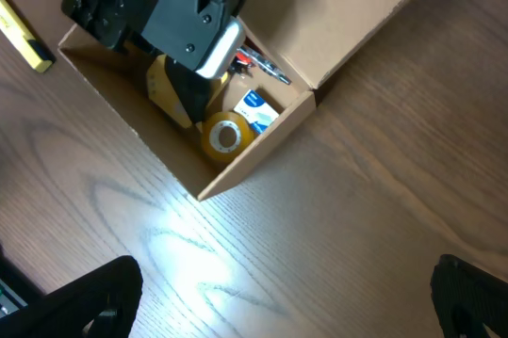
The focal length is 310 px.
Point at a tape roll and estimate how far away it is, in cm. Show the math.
Pixel: (224, 120)
Endpoints: (207, 153), (243, 117)
Apparent span = √((243 - 207)² + (153 - 117)²) = 51 px
True span ≈ 5.7 cm
Depth = focal length · true span / apparent span = 310 · 5.7 / 51 = 34.6 cm
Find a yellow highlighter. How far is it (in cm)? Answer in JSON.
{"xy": [30, 50], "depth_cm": 36.6}
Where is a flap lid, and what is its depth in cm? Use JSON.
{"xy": [313, 32], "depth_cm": 23.4}
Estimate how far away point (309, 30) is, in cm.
23.4
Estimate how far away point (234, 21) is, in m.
0.183
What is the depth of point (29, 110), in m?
0.390
